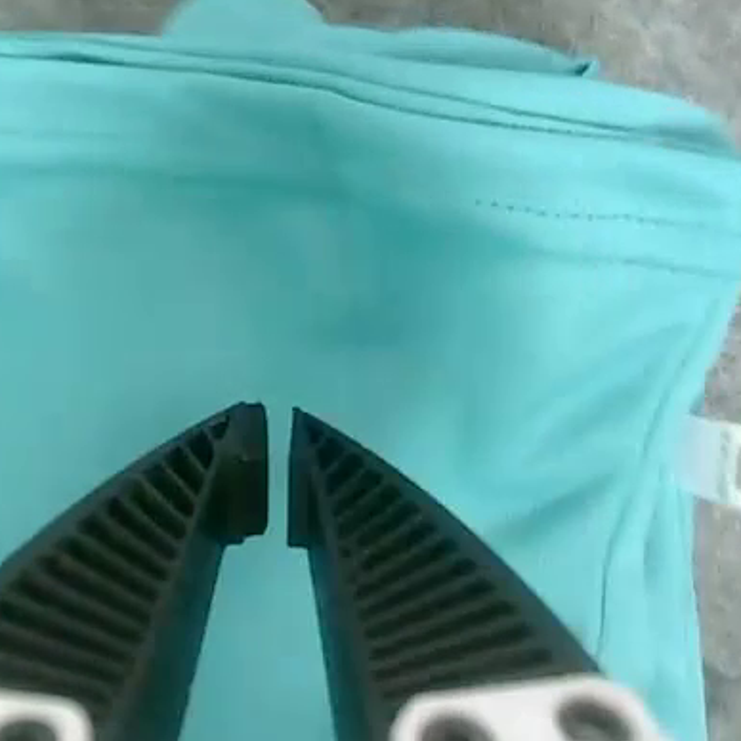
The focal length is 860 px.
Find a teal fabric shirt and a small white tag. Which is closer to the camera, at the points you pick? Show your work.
Teal fabric shirt: at (463, 247), depth ≈ 19.8 cm
Small white tag: at (720, 461), depth ≈ 22.1 cm
Depths: 19.8 < 22.1
Closer: teal fabric shirt
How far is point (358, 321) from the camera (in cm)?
19.9
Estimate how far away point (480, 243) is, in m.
0.197
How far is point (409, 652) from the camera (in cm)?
8.4
